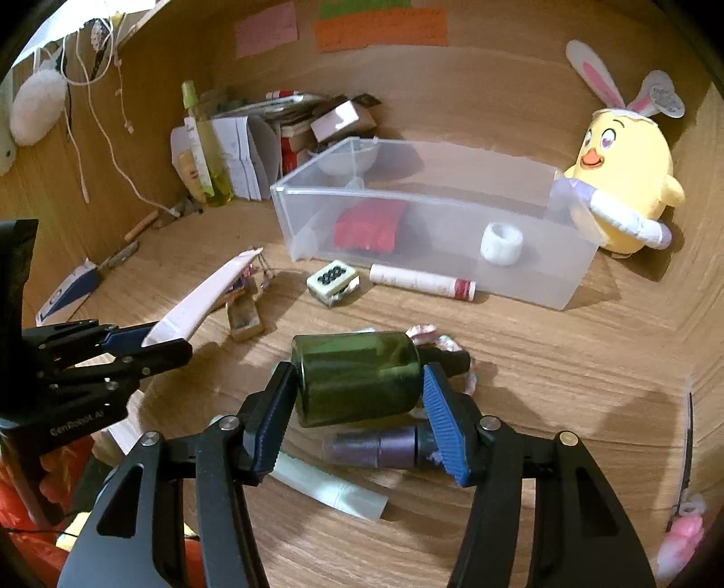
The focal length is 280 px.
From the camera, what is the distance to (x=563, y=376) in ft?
0.48

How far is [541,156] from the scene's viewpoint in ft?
0.99

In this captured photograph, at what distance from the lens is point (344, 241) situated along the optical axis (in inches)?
8.97

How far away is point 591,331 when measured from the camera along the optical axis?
16.7 centimetres

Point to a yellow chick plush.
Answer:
(622, 180)

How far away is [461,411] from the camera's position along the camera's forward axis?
3.11 inches

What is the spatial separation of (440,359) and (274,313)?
5.40 inches

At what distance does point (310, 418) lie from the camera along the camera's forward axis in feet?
0.35

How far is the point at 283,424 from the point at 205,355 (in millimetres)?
136

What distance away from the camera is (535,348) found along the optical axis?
0.17 metres

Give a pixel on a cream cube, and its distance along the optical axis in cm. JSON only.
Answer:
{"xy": [332, 282], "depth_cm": 21.2}

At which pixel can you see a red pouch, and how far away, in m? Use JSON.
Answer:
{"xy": [367, 226], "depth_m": 0.207}

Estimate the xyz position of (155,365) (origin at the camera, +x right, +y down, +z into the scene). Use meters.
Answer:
(-0.120, 0.039, 0.131)

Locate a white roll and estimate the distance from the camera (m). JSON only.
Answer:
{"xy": [502, 241], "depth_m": 0.170}

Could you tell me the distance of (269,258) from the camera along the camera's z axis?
271 mm

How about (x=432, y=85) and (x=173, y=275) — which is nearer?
(x=173, y=275)

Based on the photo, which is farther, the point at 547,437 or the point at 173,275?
the point at 173,275

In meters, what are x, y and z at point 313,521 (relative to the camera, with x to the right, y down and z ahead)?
(-0.022, 0.112, 0.108)

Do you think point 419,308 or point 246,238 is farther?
point 246,238

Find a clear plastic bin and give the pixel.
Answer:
[452,267]

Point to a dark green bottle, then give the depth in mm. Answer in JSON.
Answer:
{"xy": [355, 377], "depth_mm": 110}

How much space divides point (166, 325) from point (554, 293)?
28.2 centimetres

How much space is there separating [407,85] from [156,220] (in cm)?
48.2
